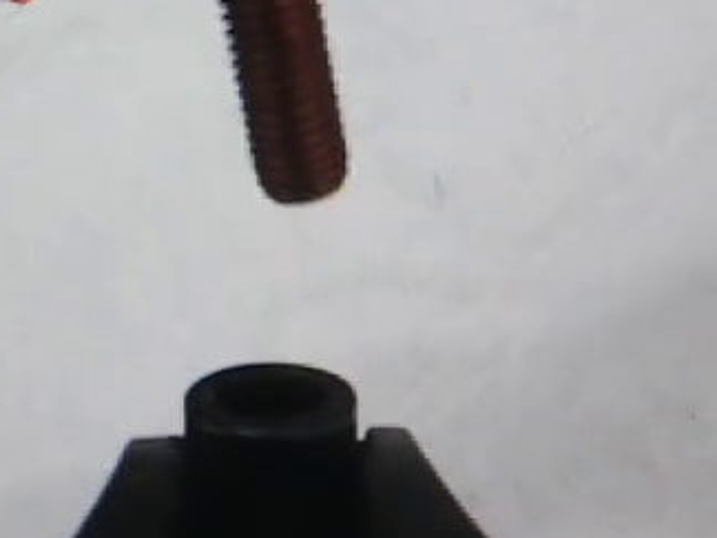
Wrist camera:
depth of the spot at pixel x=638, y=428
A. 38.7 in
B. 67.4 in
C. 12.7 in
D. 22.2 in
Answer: C
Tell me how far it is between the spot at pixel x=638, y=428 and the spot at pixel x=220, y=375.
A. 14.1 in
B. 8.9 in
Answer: B
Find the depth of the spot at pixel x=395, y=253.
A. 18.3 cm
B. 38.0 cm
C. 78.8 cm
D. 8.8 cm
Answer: B
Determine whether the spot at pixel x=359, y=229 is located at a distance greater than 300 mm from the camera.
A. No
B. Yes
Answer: B
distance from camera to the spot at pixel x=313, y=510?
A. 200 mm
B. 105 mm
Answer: B
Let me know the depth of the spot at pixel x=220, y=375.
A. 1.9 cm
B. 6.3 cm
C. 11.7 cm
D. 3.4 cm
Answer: C
